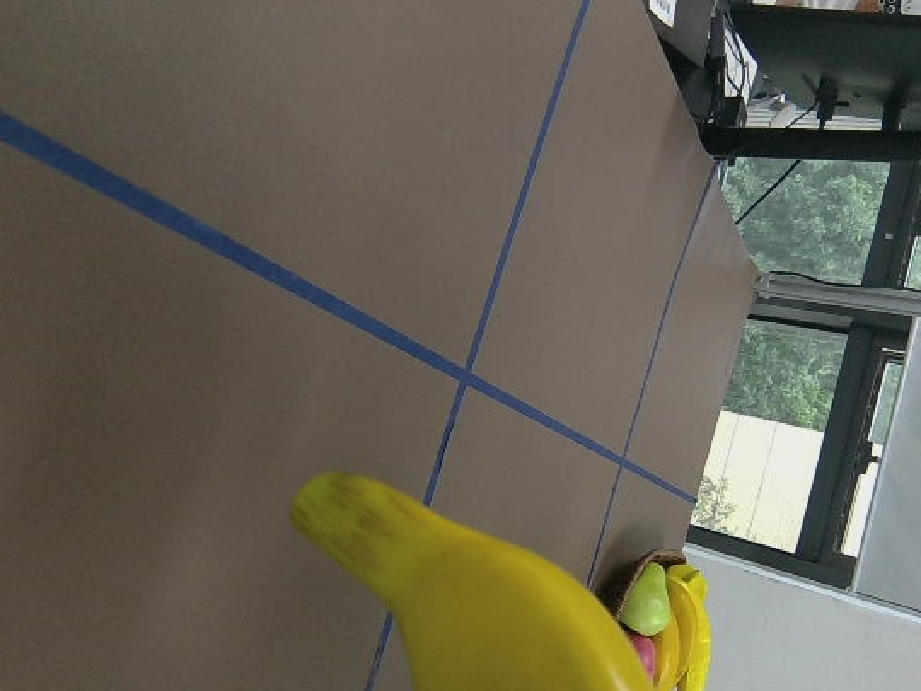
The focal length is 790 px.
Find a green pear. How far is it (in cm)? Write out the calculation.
Pixel: (647, 609)
Endpoints: (636, 631), (664, 575)
Apparent size = sqrt((664 - 636)^2 + (631 - 575)^2) = 63 px
Physical size: about 7.8 cm
Distance from the camera = focal length * physical size / apparent size = 790 * 7.8 / 63 = 97.8 cm
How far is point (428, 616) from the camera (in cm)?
15.2
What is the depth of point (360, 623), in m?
0.560
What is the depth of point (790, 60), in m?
0.972
